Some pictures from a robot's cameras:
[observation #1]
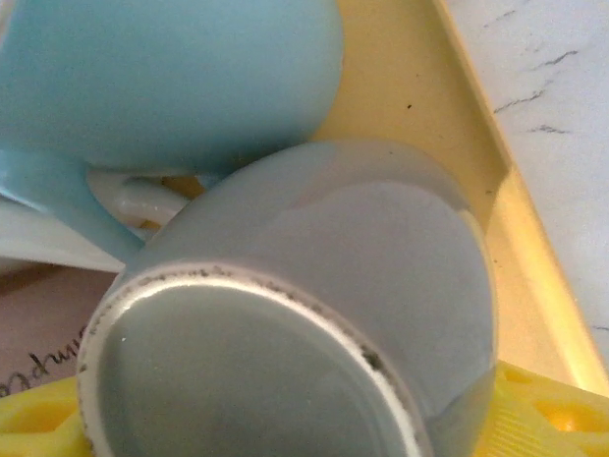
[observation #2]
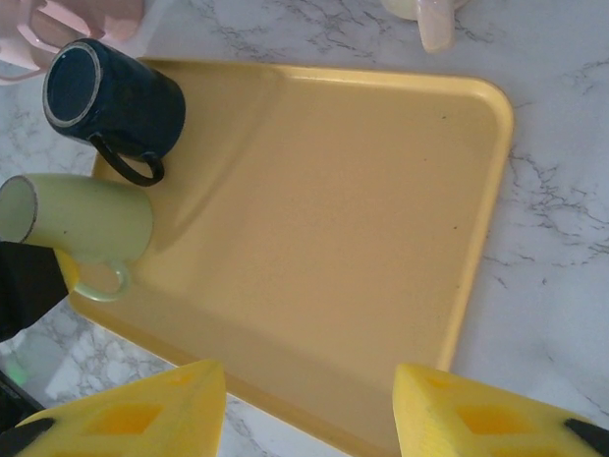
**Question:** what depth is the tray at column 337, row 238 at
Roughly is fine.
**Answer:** 0.29 metres

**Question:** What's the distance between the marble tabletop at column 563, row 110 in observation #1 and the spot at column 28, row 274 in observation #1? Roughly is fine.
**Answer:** 0.18 metres

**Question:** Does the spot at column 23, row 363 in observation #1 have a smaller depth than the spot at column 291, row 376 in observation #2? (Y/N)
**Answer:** Y

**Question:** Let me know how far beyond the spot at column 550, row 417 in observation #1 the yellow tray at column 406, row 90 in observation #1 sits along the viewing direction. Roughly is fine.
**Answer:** 0.06 metres

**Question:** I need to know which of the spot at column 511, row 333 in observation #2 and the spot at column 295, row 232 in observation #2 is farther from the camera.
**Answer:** The spot at column 295, row 232 in observation #2

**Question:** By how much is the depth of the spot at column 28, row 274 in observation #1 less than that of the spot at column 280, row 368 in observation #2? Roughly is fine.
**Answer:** 0.18 metres

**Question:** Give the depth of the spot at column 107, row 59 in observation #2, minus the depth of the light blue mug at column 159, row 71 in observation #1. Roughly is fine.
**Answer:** 0.24 metres

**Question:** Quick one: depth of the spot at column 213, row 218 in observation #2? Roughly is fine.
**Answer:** 0.35 metres

